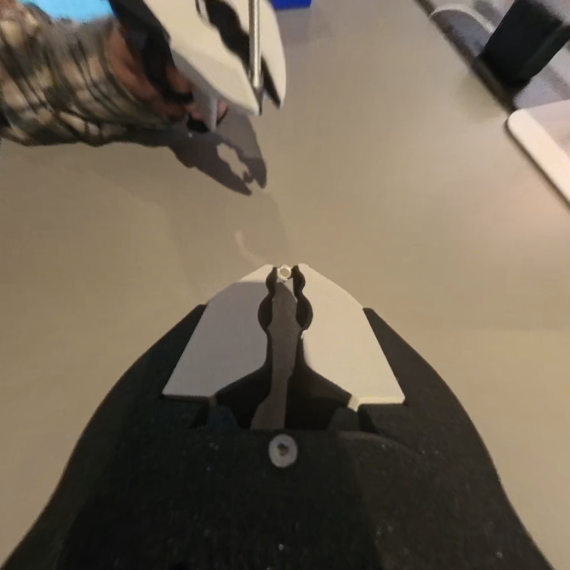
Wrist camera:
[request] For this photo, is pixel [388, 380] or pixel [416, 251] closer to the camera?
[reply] pixel [388, 380]
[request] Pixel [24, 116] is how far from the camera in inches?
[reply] approximately 9 inches
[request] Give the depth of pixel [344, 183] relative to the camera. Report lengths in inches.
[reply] approximately 10 inches
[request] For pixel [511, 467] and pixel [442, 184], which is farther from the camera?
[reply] pixel [442, 184]
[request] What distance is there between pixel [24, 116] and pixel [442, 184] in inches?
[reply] approximately 16 inches
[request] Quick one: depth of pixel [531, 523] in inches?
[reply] approximately 6 inches
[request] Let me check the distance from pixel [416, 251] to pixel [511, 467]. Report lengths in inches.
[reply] approximately 7 inches
